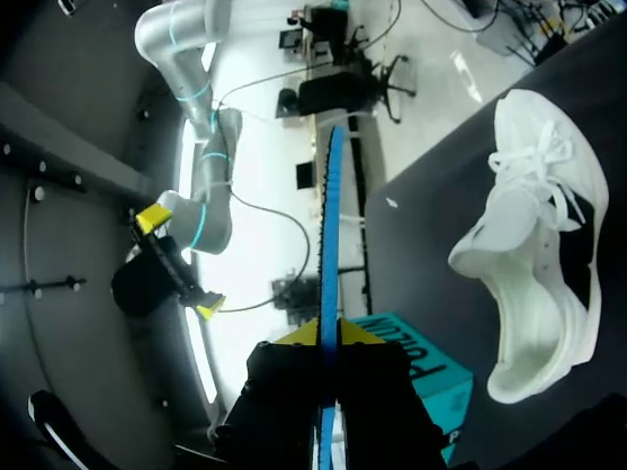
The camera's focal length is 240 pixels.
Prompt: Tell me the distance between the camera and pixel x=318, y=190. Report lengths in feet.
Response: 9.0

Prompt: Do you think pixel x=376, y=279 or pixel x=150, y=363 is closer to the camera?
Response: pixel x=376, y=279

Prompt: What's the length of the vector from pixel x=318, y=190 to pixel x=150, y=363? Report lengths in feet.
Response: 10.9

Prompt: Estimate the distance from the camera to pixel x=357, y=237. Report lengths in feet.
Response: 10.5

Prompt: Of the two, pixel x=374, y=33 and pixel x=453, y=138, which is closest to the camera?
Response: pixel x=453, y=138

Prompt: What's the distance to pixel x=459, y=394 from the camera position? Report lengths in feet.
Response: 0.9

Prompt: Judging from the image, how far is pixel x=376, y=279 from pixel x=453, y=138? Report lengths in feet.
Response: 1.9

